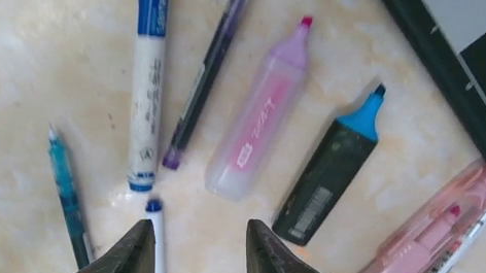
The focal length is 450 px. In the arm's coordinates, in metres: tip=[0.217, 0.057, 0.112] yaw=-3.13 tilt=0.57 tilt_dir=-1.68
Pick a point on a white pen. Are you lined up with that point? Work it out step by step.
White pen: pixel (153, 205)
Going straight down, the gripper lands at: (189, 150)
Gap right in the image ≈ -0.019 m
Gap up in the image ≈ -0.032 m
Image right, in the arm's axes = (cos(yaw), sin(yaw)) = (cos(-3.13), sin(-3.13)) = (-1.000, -0.012)
Image up, in the arm's axes = (-sin(yaw), cos(yaw)) = (0.012, -1.000)
Move = gap right · image right + gap up · image up = -0.019 · (-1.000, -0.012) + (-0.032) · (0.012, -1.000) = (0.019, 0.032) m
Target = tip + move = (0.217, 0.057) + (0.019, 0.032) = (0.236, 0.089) m
Distance to move = √(0.019² + 0.032²) = 0.037 m
Lined up (within 0.02 m)? 0.037 ≥ 0.02, so no
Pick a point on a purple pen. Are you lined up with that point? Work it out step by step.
Purple pen: pixel (205, 77)
Going straight down, the gripper lands at: (189, 150)
Gap right in the image ≈ 0.008 m
Gap up in the image ≈ 0.040 m
Image right, in the arm's axes = (cos(yaw), sin(yaw)) = (cos(-3.13), sin(-3.13)) = (-1.000, -0.012)
Image up, in the arm's axes = (-sin(yaw), cos(yaw)) = (0.012, -1.000)
Move = gap right · image right + gap up · image up = 0.008 · (-1.000, -0.012) + 0.040 · (0.012, -1.000) = (-0.008, -0.040) m
Target = tip + move = (0.217, 0.057) + (-0.008, -0.040) = (0.209, 0.017) m
Distance to move = √((-0.008)² + (-0.040)²) = 0.041 m
Lined up (within 0.02 m)? 0.041 ≥ 0.02, so no
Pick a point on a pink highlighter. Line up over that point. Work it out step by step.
Pink highlighter: pixel (278, 84)
Going straight down, the gripper lands at: (189, 150)
Gap right in the image ≈ 0.044 m
Gap up in the image ≈ 0.037 m
Image right, in the arm's axes = (cos(yaw), sin(yaw)) = (cos(-3.13), sin(-3.13)) = (-1.000, -0.012)
Image up, in the arm's axes = (-sin(yaw), cos(yaw)) = (0.012, -1.000)
Move = gap right · image right + gap up · image up = 0.044 · (-1.000, -0.012) + 0.037 · (0.012, -1.000) = (-0.044, -0.038) m
Target = tip + move = (0.217, 0.057) + (-0.044, -0.038) = (0.173, 0.019) m
Distance to move = √((-0.044)² + (-0.038)²) = 0.058 m
Lined up before moving (within 0.02 m)? 0.058 ≥ 0.02, so no
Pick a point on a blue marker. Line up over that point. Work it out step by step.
Blue marker: pixel (60, 162)
Going straight down, the gripper lands at: (189, 150)
Gap right in the image ≈ -0.068 m
Gap up in the image ≈ -0.004 m
Image right, in the arm's axes = (cos(yaw), sin(yaw)) = (cos(-3.13), sin(-3.13)) = (-1.000, -0.012)
Image up, in the arm's axes = (-sin(yaw), cos(yaw)) = (0.012, -1.000)
Move = gap right · image right + gap up · image up = -0.068 · (-1.000, -0.012) + (-0.004) · (0.012, -1.000) = (0.068, 0.005) m
Target = tip + move = (0.217, 0.057) + (0.068, 0.005) = (0.285, 0.062) m
Distance to move = √(0.068² + 0.005²) = 0.068 m
Lined up before moving (within 0.02 m)? 0.068 ≥ 0.02, so no
